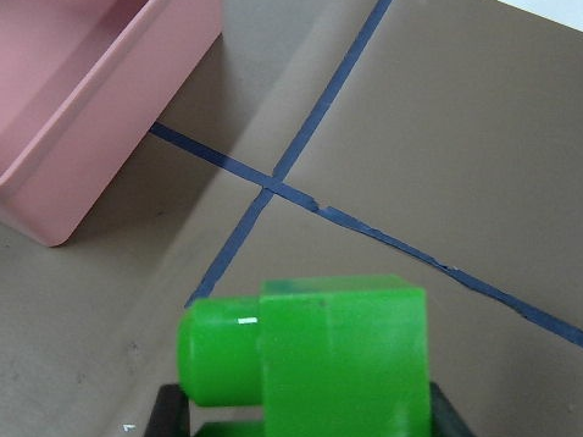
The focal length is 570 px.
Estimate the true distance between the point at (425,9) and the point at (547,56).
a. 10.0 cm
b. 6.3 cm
a
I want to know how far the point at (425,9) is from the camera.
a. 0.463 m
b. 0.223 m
a
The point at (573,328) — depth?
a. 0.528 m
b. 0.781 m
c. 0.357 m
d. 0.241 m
c
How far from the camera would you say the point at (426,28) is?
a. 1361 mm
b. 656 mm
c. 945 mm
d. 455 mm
d
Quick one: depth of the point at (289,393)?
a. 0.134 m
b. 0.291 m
a
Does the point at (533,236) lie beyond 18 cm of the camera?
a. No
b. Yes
b
